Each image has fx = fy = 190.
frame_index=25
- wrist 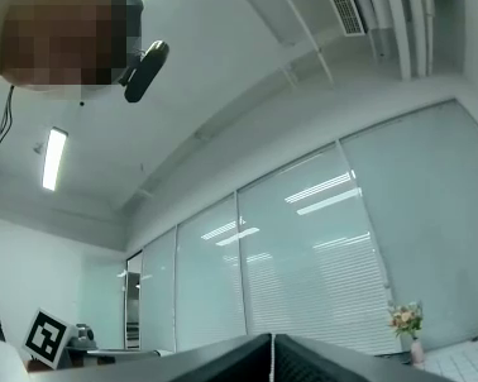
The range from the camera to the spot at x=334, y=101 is 1.74 metres.
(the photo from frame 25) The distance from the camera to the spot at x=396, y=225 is 0.93 metres.
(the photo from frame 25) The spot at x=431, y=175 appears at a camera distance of 0.90 metres.
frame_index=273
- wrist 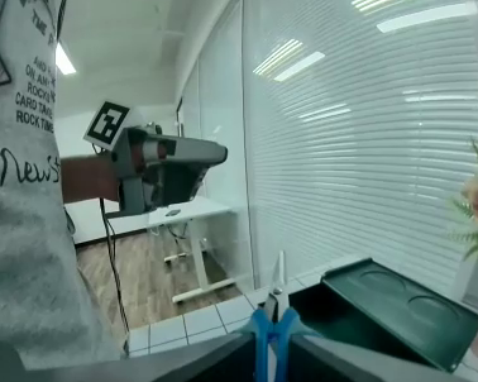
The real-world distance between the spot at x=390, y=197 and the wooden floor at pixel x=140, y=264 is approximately 2.70 metres.
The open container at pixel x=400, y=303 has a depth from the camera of 0.18 metres.
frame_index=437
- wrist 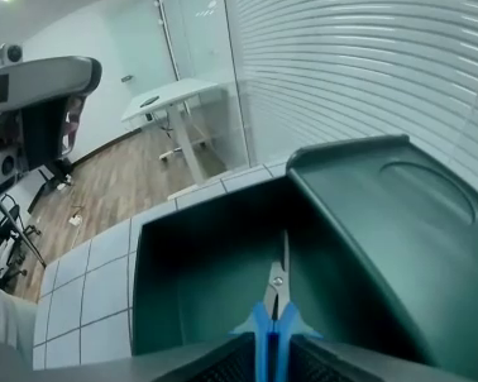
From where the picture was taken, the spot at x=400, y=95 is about 0.27 metres away.
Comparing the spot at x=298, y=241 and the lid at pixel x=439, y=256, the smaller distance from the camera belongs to the lid at pixel x=439, y=256.
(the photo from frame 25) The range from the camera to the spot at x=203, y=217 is 2.25 metres.
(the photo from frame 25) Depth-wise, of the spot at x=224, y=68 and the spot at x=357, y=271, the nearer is the spot at x=357, y=271.
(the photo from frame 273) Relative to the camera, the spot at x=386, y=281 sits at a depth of 0.24 metres.
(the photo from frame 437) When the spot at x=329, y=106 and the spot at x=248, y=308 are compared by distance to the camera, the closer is the spot at x=248, y=308.
